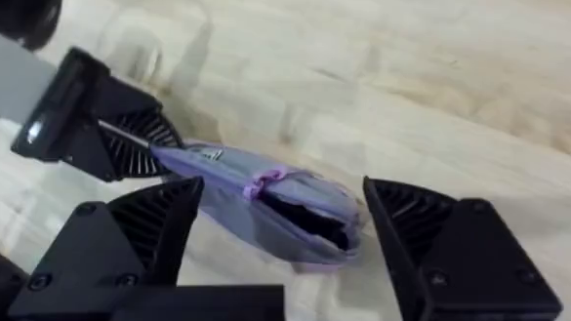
As the crow flies, the bag near <257, 202> to the point at <450, 2> is 28.3 cm.
The estimated distance from the point at <272, 123> to the point at <370, 220> is 14.6 cm.
The bag near <257, 202> appears at a camera distance of 29.0 cm.
Measured from the camera, the point at <370, 220> is 35.5 cm away.
